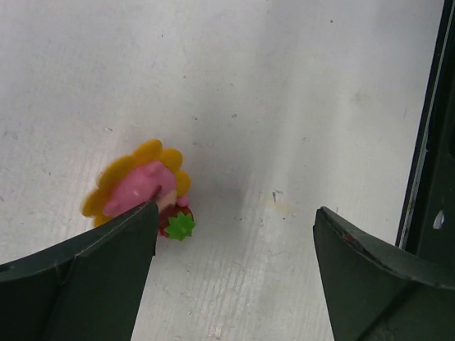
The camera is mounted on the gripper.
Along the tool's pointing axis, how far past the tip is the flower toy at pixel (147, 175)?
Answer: 0.015 m
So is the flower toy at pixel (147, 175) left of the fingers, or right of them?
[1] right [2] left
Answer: [2] left
